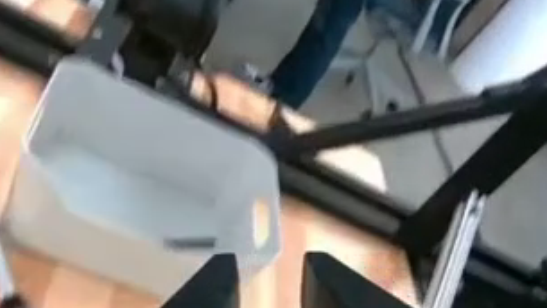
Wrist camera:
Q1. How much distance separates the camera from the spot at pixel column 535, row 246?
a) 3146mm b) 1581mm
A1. a

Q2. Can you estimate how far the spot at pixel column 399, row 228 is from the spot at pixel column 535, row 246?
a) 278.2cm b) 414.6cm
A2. a

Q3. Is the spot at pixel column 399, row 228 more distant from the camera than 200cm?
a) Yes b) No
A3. b

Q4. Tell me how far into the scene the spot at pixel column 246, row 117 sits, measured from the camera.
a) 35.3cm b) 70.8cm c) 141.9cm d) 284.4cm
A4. b

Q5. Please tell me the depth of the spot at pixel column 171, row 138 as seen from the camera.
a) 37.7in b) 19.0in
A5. b

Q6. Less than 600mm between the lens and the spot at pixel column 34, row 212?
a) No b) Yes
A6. b

